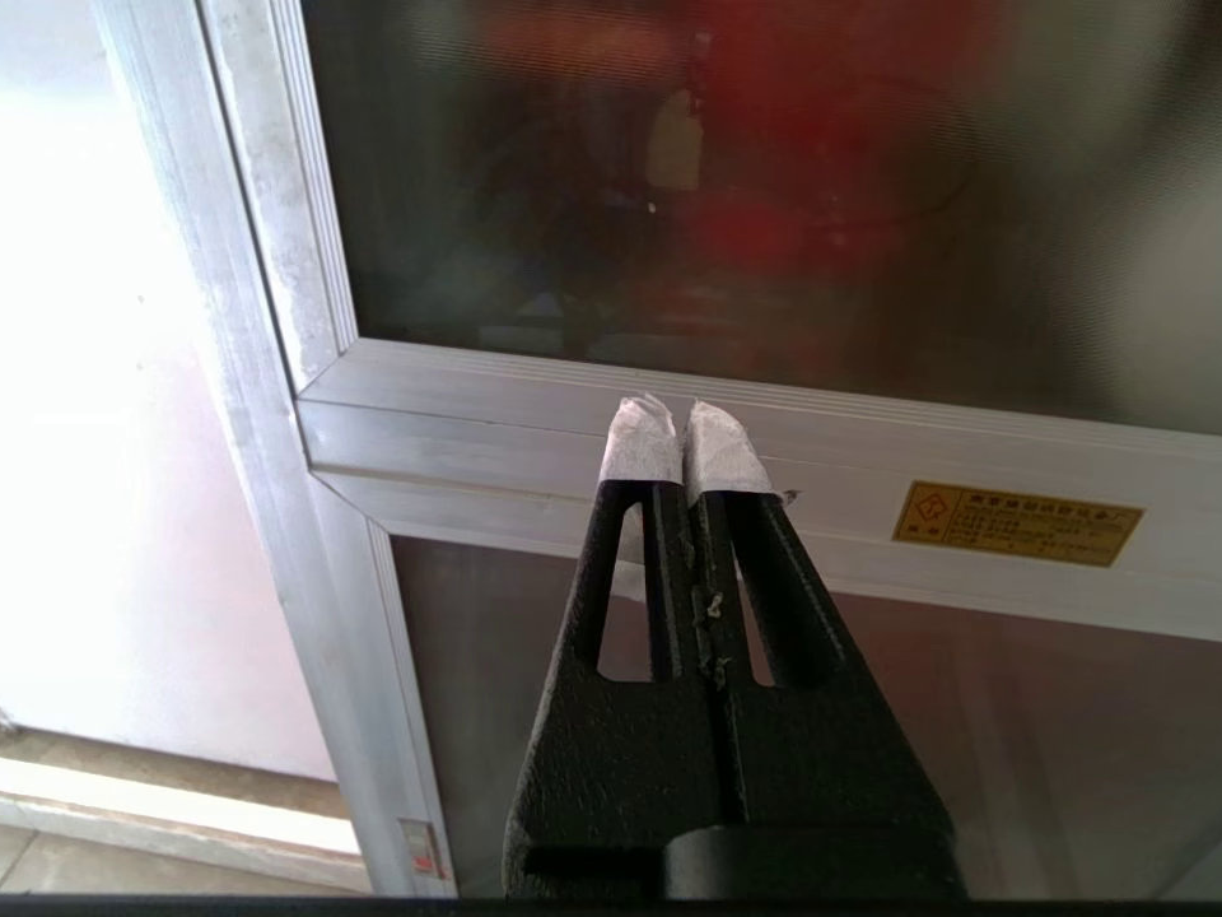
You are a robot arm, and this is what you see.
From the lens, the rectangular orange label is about 34.9 centimetres away.
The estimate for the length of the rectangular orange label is 9.4 centimetres.
